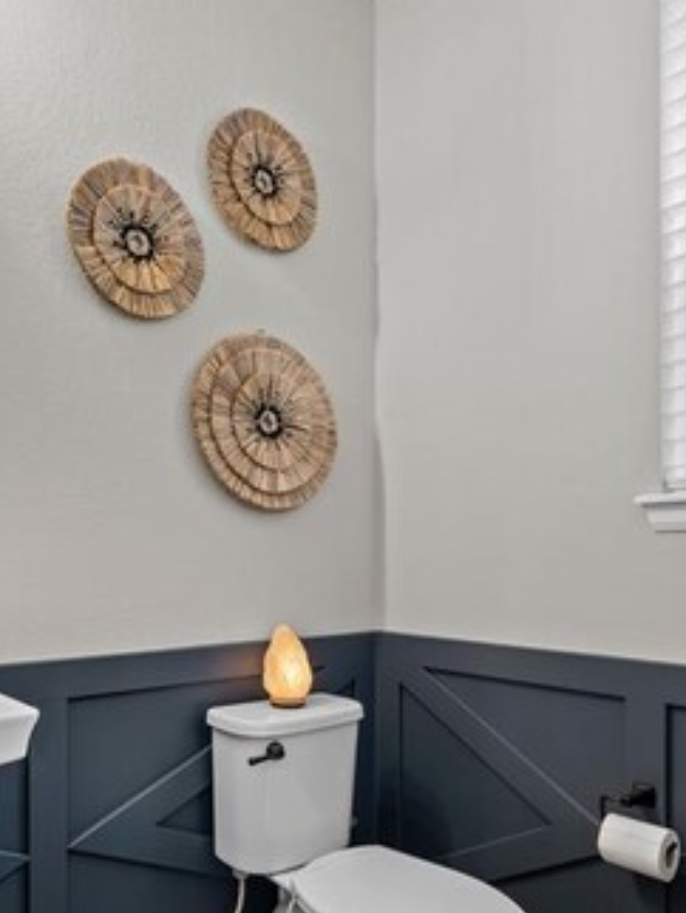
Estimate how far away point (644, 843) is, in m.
1.541
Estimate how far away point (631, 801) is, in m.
1.641
